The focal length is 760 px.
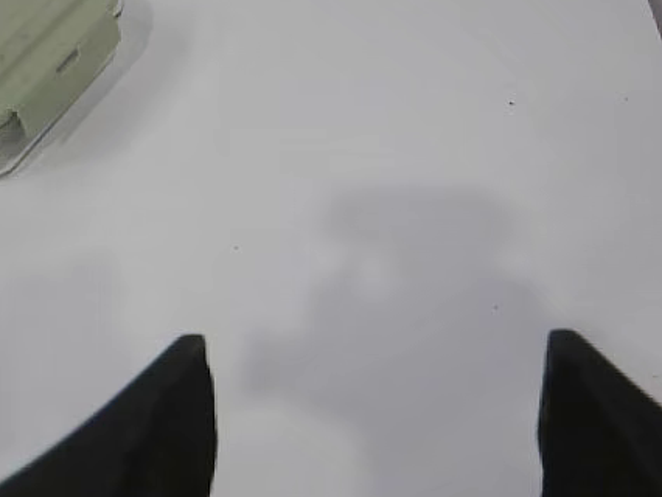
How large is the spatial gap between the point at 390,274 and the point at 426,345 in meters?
0.044

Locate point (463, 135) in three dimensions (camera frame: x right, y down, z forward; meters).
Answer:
(0.081, -0.068, 0.457)

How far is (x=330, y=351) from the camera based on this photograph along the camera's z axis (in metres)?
0.374

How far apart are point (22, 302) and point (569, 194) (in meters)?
0.297

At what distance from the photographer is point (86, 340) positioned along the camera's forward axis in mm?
372

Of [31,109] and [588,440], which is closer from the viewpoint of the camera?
[588,440]

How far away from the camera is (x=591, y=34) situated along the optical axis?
0.515 meters

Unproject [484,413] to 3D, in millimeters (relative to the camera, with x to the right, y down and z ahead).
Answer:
(73, 78, 360)

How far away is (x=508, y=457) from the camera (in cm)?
34.9

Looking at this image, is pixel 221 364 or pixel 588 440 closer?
pixel 588 440

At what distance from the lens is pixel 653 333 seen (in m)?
0.388

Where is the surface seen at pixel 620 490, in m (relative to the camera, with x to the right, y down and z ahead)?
(0.033, 0.027, 0.086)

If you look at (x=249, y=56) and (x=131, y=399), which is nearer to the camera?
(x=131, y=399)

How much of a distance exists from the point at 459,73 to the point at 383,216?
0.421 ft

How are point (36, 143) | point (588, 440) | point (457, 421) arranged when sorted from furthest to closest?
point (36, 143) → point (457, 421) → point (588, 440)

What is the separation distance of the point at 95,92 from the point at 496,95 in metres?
0.244

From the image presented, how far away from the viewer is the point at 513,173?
443 mm

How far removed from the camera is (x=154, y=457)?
9.2 cm

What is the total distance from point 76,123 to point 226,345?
167 millimetres

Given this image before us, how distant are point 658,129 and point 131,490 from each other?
458mm

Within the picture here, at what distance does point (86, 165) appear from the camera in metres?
0.429

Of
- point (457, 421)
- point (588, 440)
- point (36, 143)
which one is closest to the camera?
point (588, 440)

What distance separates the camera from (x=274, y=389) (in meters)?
0.363
